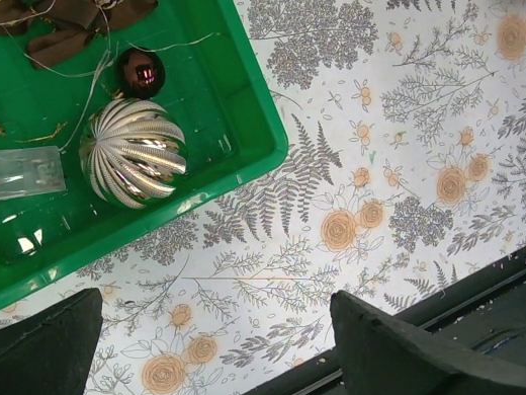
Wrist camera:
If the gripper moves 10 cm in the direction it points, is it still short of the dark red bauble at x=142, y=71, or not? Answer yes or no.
Yes
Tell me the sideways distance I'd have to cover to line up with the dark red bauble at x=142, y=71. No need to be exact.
Left by 5 cm
